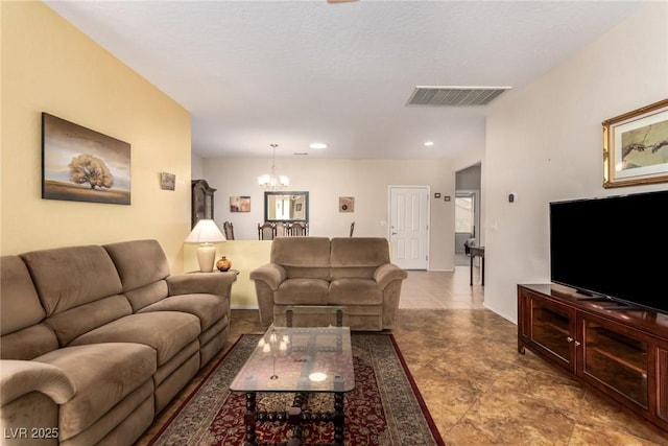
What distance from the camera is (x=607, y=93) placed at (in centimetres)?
242

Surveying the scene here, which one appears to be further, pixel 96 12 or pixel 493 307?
pixel 493 307

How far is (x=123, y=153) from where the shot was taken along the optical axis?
9.18ft

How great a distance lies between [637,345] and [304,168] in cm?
633

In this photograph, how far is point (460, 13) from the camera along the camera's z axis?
213cm

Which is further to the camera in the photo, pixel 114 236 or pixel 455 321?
pixel 455 321

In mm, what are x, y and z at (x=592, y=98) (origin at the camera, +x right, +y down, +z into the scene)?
(2102, -1010, 2566)

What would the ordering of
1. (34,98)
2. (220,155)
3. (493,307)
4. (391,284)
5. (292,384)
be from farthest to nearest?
(220,155) > (493,307) > (391,284) > (34,98) > (292,384)

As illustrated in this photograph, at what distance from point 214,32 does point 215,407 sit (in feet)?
8.60

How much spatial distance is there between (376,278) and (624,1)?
294 centimetres

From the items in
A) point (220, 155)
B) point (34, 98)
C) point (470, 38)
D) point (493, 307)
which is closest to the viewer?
point (34, 98)

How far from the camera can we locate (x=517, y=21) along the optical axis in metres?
2.21

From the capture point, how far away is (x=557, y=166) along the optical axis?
2.96m

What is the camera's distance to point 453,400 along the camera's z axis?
2.10 m

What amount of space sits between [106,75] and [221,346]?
8.24 feet

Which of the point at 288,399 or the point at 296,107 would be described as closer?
the point at 288,399

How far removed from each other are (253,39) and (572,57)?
2719mm

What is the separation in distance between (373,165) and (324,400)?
5.98m

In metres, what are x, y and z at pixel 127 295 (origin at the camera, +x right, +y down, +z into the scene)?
(-1.60, 0.56, 2.45)

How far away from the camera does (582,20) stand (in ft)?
7.31

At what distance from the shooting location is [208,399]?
2.09m

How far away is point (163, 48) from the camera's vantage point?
2.58 m

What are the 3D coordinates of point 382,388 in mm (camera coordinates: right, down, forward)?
(345, 1173, 2244)
